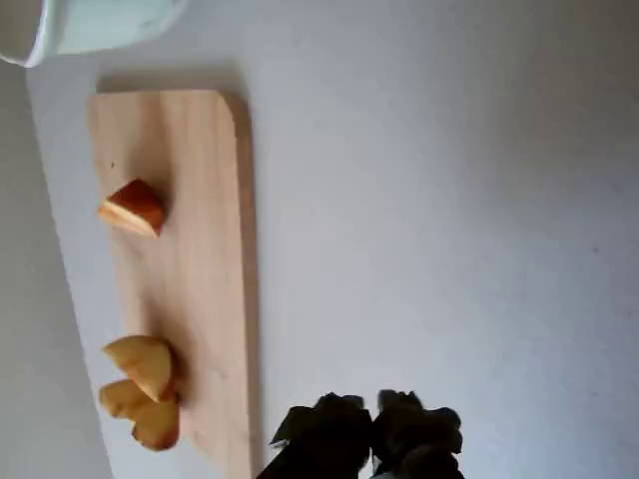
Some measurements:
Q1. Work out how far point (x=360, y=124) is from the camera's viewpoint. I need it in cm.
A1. It's roughly 12.0 cm from the lens.

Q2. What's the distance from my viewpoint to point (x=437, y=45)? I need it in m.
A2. Roughly 0.099 m.

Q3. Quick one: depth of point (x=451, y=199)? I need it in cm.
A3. 10.9 cm or so.

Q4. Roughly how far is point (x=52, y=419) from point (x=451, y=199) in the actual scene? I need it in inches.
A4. Straight line: 22.6 in.

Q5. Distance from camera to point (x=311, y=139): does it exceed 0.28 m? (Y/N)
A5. N.

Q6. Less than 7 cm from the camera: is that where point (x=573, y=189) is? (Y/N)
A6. N.

